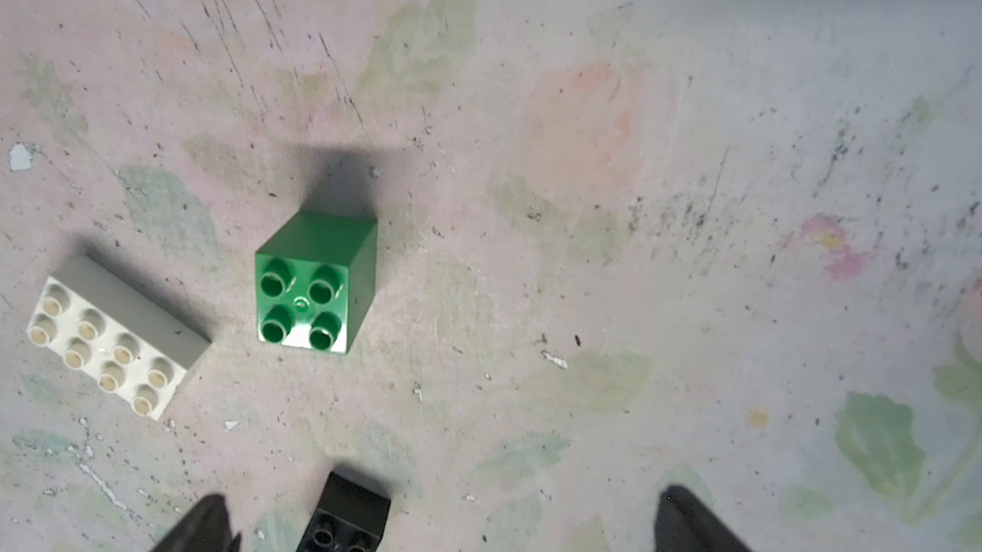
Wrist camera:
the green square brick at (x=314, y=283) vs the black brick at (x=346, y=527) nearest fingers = green square brick
